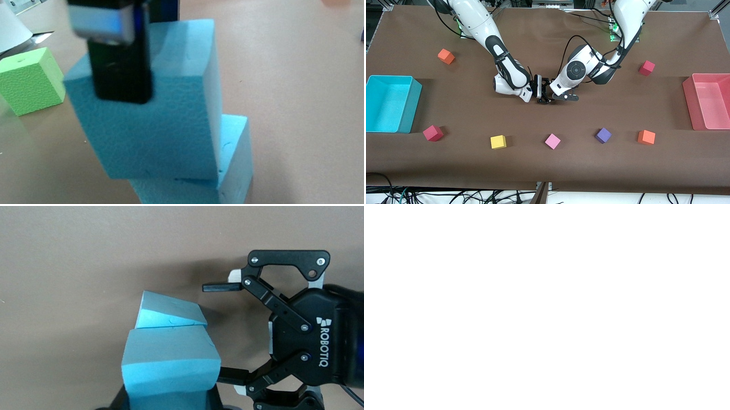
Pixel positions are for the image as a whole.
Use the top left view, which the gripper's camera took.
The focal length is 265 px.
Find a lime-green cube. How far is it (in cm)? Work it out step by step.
Pixel: (24, 80)
Endpoints: (18, 54), (35, 110)
Size in pixels = sqrt((35 - 18)^2 + (110 - 54)^2) = 59 px
Physical size: about 7.5 cm
Depth = focal length * physical size / size in pixels = 265 * 7.5 / 59 = 33.7 cm
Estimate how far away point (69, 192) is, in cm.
22.6
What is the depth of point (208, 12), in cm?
55.6
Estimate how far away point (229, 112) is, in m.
0.277
